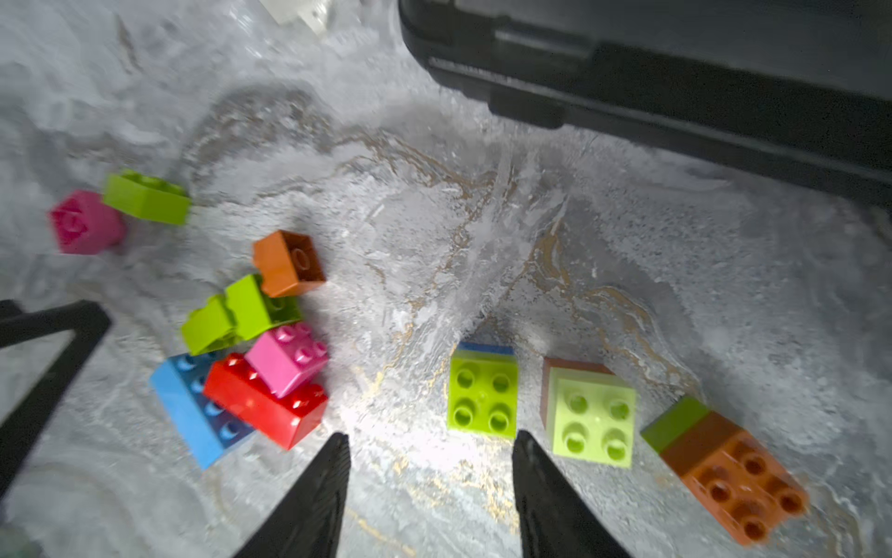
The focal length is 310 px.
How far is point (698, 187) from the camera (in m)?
0.162
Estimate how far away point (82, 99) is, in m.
0.240
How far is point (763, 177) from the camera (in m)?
0.157
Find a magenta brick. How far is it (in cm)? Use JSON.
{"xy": [286, 357], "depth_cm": 17.1}
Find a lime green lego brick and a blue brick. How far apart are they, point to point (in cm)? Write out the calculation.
Lime green lego brick: pixel (141, 196), depth ≈ 19.1 cm
Blue brick: pixel (212, 431), depth ≈ 17.9 cm
Difference in the image plane ≈ 13.9 cm
Depth difference = 19.1 - 17.9 = 1.2 cm
Distance = sqrt(difference in the image plane^2 + depth difference^2) = sqrt(13.9^2 + 1.2^2) = 14.0 cm
